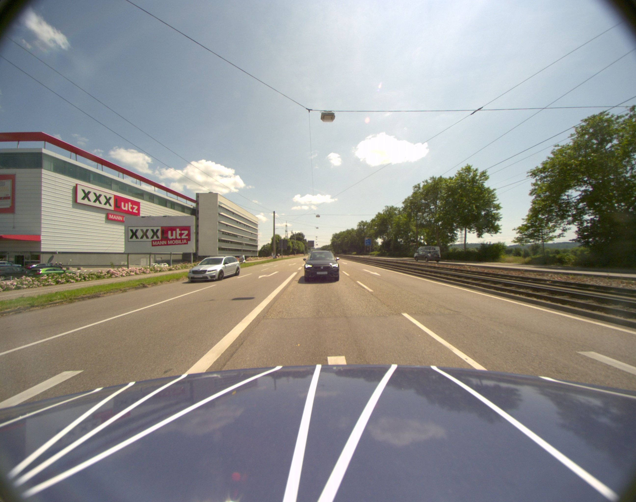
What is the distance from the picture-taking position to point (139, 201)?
70.4 meters

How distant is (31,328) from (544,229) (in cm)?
4104

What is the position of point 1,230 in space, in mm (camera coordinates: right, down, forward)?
(-65623, -4734, 46147)

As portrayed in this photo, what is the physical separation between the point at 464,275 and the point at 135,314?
687 inches

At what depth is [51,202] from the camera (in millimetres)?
47404

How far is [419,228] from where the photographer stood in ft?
165

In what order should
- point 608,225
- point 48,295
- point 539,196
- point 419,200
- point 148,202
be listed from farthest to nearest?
point 148,202 → point 419,200 → point 539,196 → point 608,225 → point 48,295

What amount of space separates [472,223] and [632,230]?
2117 cm

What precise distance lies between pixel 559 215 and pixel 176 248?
4128 cm

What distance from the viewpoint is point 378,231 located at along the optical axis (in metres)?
71.2

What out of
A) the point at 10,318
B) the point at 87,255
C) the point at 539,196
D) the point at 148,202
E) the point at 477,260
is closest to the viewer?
the point at 10,318

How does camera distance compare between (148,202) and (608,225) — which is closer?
(608,225)

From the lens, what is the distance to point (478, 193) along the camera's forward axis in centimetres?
3660

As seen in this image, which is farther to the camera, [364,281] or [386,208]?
[386,208]

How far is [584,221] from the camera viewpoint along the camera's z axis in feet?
72.1

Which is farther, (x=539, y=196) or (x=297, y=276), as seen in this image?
(x=539, y=196)

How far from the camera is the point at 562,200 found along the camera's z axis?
22.1 meters

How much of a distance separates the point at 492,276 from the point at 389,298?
38.0ft

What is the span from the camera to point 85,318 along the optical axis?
6227 mm

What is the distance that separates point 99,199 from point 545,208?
86.9m

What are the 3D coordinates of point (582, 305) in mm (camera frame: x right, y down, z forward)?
(8570, 1678, 7283)

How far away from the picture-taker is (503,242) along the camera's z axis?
3274 cm

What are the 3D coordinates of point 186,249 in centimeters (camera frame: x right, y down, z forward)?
(-1516, -44, 2545)
